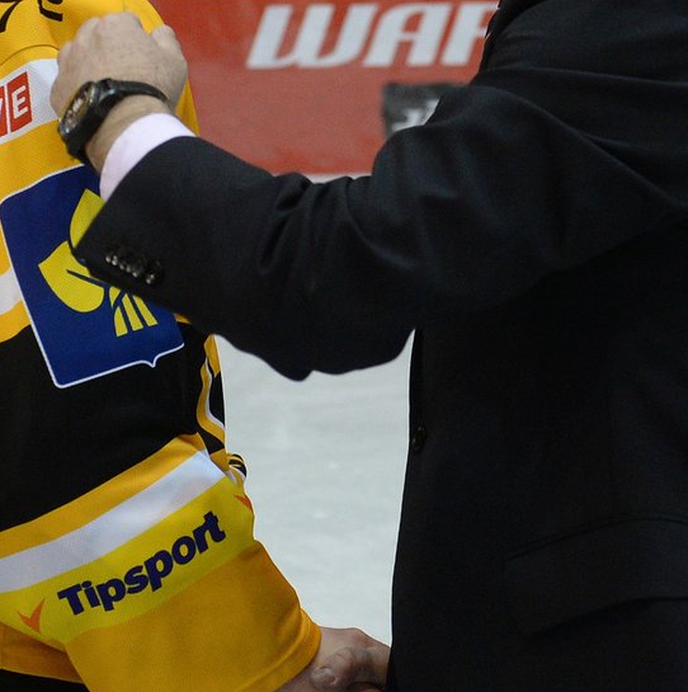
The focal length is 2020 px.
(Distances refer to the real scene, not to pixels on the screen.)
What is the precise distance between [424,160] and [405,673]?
1.33 feet

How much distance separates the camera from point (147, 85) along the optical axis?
4.29ft

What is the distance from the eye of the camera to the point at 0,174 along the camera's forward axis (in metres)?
1.33

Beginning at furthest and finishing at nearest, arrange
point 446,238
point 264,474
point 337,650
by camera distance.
1. point 264,474
2. point 337,650
3. point 446,238

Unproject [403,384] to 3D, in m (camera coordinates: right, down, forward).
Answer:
(0.15, 0.09, 5.10)

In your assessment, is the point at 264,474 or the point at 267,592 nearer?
the point at 267,592

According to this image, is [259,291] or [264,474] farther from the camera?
[264,474]

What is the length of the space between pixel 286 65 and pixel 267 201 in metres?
5.21

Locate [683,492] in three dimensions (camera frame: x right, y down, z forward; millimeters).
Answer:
(221, 94, 1333)

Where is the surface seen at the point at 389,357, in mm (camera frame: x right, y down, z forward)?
(31, 8, 1395)

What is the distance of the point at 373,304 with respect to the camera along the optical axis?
122 centimetres

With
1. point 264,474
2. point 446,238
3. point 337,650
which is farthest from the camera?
point 264,474

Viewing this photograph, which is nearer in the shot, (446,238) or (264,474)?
(446,238)

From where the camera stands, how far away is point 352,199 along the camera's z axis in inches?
48.6

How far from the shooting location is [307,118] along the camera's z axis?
6.42 meters

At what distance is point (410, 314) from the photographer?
1233mm

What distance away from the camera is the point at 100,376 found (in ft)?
4.38

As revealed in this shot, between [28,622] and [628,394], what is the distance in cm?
43

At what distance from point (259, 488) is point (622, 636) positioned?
2850 mm

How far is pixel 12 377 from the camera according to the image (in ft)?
4.32

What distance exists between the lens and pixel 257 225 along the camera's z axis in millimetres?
1241

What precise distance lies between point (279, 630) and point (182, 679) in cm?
9

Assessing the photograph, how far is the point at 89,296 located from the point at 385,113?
5.17 metres
